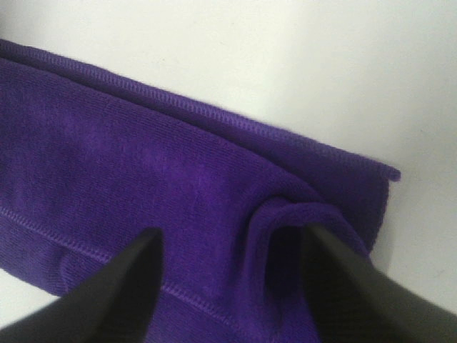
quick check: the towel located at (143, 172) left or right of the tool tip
Left
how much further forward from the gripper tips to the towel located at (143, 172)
8.0 centimeters
